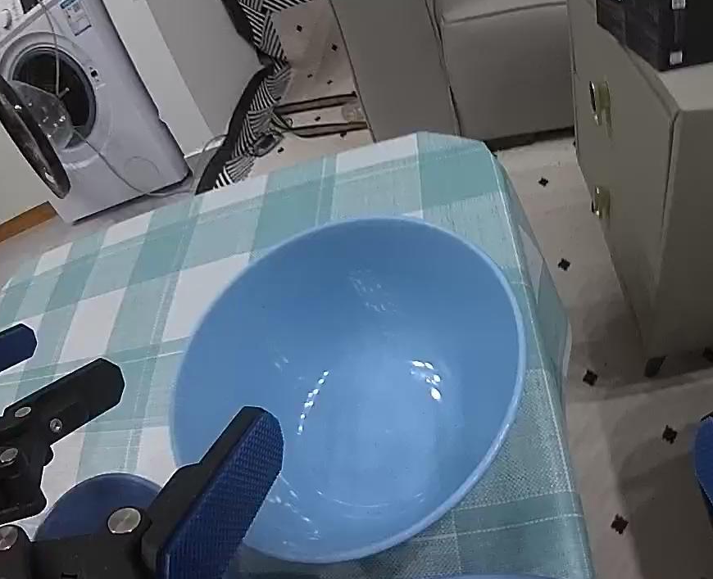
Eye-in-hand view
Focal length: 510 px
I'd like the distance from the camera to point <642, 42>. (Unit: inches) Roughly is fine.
~13 in.
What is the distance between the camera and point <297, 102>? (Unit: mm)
~1533 mm.
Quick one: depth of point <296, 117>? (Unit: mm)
~1508 mm.
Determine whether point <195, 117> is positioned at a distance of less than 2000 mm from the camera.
Yes.
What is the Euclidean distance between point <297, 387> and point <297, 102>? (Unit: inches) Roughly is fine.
~56 in.
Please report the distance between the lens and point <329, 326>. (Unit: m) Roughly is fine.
~0.29 m.
